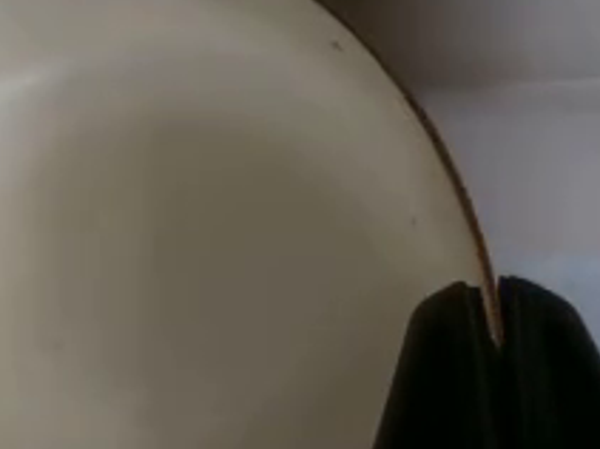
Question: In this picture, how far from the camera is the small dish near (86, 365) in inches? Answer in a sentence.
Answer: It's about 7.1 inches away.

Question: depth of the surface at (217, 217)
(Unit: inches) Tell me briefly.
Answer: Roughly 6.8 inches from the viewpoint.

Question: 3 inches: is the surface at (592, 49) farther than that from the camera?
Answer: yes

